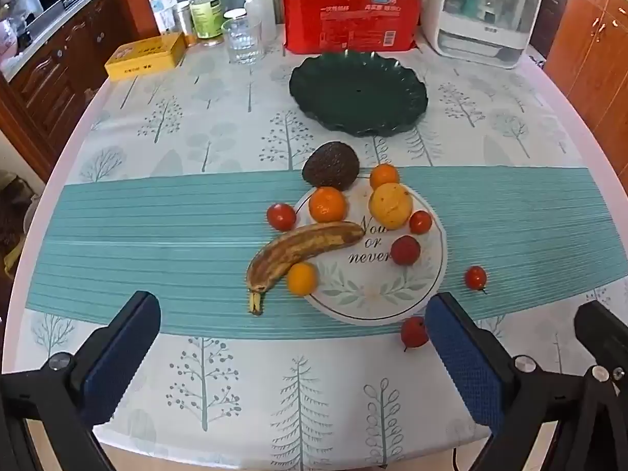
Can you estimate how wide the small orange at column 326, row 203 actually is? Measure in cm.

4.5 centimeters.

What's the range from the camera to the small orange at column 326, row 203? Measure in cm.

36.5 centimeters.

Looking at this photo, what's the depth of the dark green scalloped plate at column 361, row 94? Measure in cm.

51.9 centimeters.

